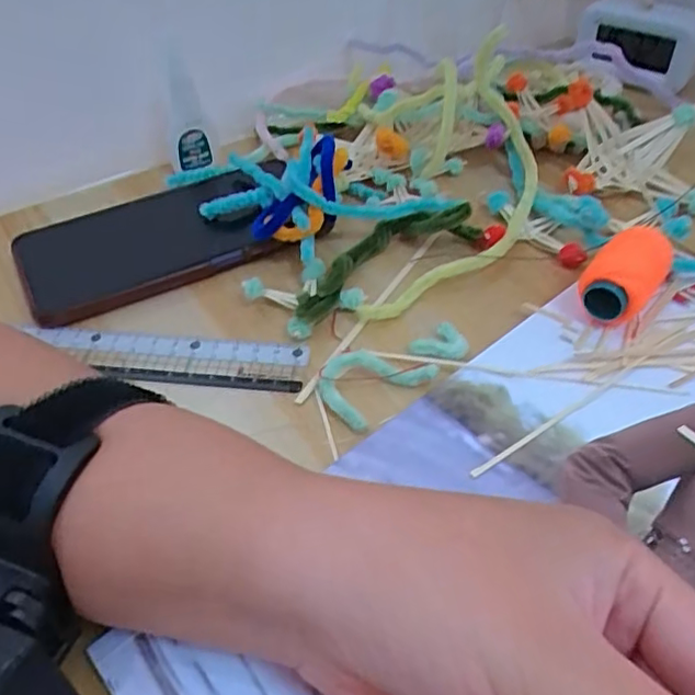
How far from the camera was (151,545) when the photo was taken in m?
0.17

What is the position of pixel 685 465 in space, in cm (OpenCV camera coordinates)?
(13.1, 4.6, 25.4)

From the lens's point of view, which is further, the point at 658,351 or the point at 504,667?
the point at 658,351

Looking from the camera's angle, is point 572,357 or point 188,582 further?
point 572,357

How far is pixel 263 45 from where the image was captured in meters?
0.41

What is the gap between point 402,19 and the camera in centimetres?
50.1

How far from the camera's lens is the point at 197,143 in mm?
407

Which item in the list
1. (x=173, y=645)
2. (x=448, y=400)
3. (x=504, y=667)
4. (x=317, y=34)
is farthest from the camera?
(x=317, y=34)

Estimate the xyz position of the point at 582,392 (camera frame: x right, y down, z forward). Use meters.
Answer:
(0.100, 0.019, 0.277)

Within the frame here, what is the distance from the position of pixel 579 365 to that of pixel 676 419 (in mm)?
44

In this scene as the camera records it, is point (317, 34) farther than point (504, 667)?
Yes

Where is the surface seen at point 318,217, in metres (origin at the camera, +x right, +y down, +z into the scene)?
(-0.015, -0.069, 0.346)

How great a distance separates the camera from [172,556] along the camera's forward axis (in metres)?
0.17

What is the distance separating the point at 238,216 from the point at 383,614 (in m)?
0.27

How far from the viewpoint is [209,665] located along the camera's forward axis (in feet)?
0.67

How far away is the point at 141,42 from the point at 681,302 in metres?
0.30

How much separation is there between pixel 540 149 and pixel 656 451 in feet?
0.79

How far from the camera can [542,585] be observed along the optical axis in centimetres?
14.6

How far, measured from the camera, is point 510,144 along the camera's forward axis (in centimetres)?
40.0

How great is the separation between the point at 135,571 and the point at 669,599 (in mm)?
134

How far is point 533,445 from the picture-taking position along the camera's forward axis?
26.1cm

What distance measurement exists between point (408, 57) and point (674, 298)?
265mm

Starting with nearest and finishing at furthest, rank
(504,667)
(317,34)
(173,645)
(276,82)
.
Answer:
(504,667)
(173,645)
(317,34)
(276,82)
